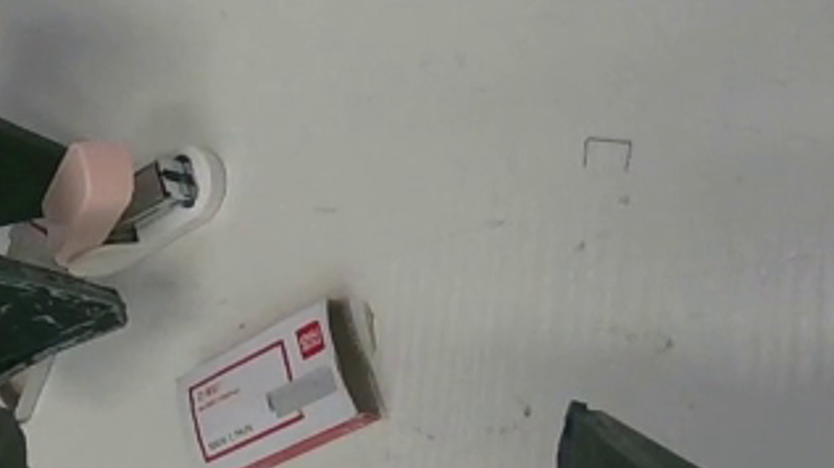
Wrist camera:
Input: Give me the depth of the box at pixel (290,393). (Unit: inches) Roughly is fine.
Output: 12in
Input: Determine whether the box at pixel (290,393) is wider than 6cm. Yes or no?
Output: no
